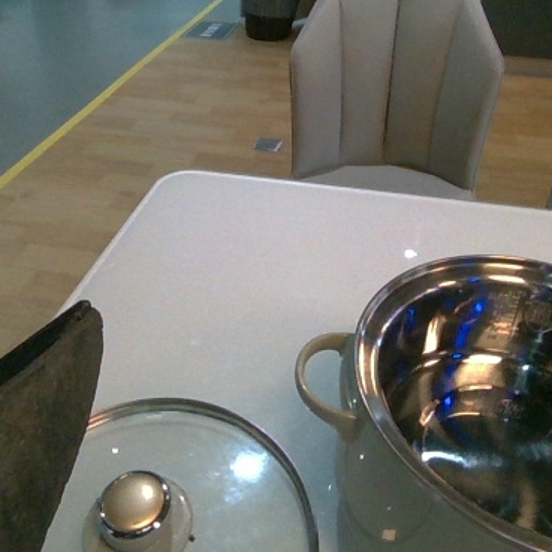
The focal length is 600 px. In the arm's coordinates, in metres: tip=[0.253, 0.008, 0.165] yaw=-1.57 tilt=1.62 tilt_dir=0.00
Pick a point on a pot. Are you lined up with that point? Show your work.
Pot: at (486, 268)
Spot straight below the gripper: below the image
Offset right in the image ≈ 0.147 m
Offset up in the image ≈ 0.299 m
Image right, in the arm's axes = (cos(yaw), sin(yaw)) = (cos(-1.57), sin(-1.57)) = (0.001, -1.000)
Image up, in the arm's axes = (-sin(yaw), cos(yaw)) = (1.000, 0.001)
Move = offset right × image right + offset up × image up = 0.147 × (0.001, -1.000) + 0.299 × (1.000, 0.001) = (0.299, -0.147) m
Target = tip + move = (0.253, 0.008) + (0.299, -0.147) = (0.552, -0.139) m
Length of the move = √(0.299² + (-0.147)²) = 0.333 m
Lined up (within 0.02 m)? 0.333 ≥ 0.02, so no
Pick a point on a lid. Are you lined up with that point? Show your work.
Lid: at (219, 464)
Spot straight below the gripper: below the image
Offset right in the image ≈ -0.054 m
Offset up in the image ≈ 0.241 m
Image right, in the arm's axes = (cos(yaw), sin(yaw)) = (cos(-1.57), sin(-1.57)) = (0.001, -1.000)
Image up, in the arm's axes = (-sin(yaw), cos(yaw)) = (1.000, 0.001)
Move = offset right × image right + offset up × image up = -0.054 × (0.001, -1.000) + 0.241 × (1.000, 0.001) = (0.241, 0.054) m
Target = tip + move = (0.253, 0.008) + (0.241, 0.054) = (0.494, 0.062) m
Length of the move = √(0.241² + 0.054²) = 0.247 m
Lined up (within 0.02 m)? 0.247 ≥ 0.02, so no
